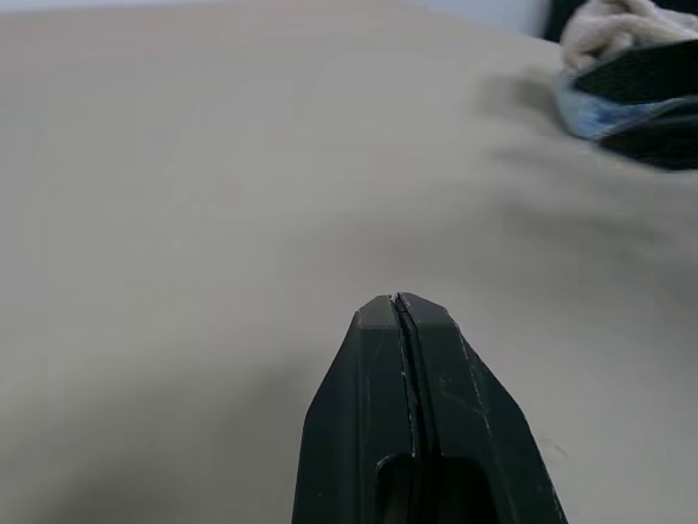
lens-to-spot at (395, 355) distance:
2.8 inches
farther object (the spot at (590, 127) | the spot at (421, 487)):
The spot at (590, 127)
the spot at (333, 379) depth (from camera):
2.8 inches
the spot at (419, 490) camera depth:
2.4 inches
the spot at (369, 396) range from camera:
2.5 inches
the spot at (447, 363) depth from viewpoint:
2.7 inches
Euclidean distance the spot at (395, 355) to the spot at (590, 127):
13.2 inches
